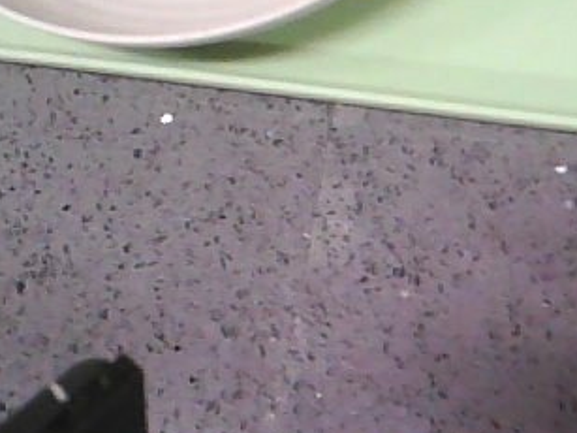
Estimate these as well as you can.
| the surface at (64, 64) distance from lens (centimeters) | 31.5 |
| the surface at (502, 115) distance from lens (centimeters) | 26.6 |
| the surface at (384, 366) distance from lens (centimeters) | 26.8 |
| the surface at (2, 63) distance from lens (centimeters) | 32.9 |
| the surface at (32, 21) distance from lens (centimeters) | 29.2 |
